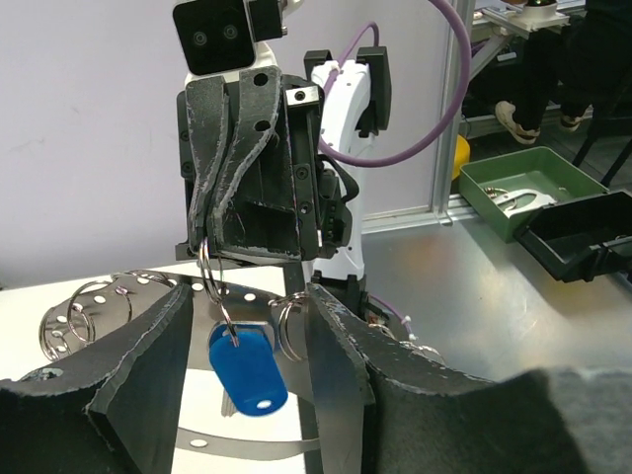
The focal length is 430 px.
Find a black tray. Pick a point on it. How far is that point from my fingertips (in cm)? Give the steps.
Where the fingertips would meet: pixel (250, 294), depth ≈ 14.9 cm
Black tray: pixel (570, 229), depth ≈ 73.9 cm
Ahead = object depth − fingertip depth = 73.9 − 14.9 = 59.0 cm
Right of the fingertips ≈ 55.2 cm
Down from the fingertips ≈ -3.8 cm
Total distance = √(ahead² + right² + down²) = √(59.0² + 55.2² + (-3.8)²) = 80.9 cm
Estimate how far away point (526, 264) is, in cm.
72.8
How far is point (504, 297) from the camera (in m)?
0.68
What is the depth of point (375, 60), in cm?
47.9
